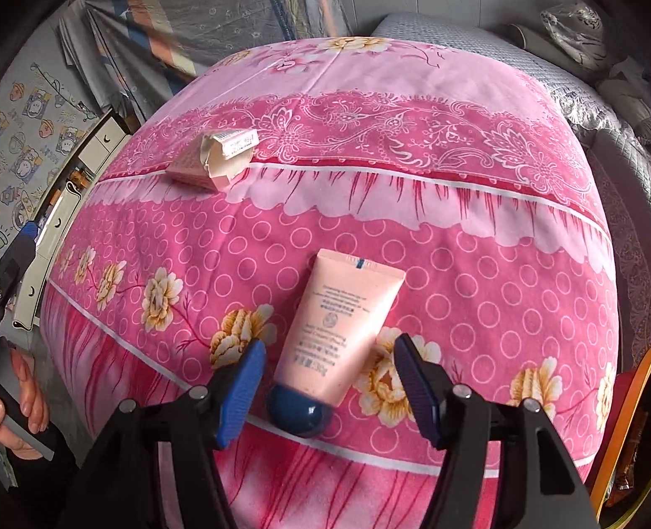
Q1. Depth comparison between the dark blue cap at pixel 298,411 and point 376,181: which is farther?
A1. Point 376,181

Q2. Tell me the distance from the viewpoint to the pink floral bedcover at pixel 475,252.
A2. 13.6 cm

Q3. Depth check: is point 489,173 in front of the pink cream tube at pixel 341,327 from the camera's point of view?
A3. No

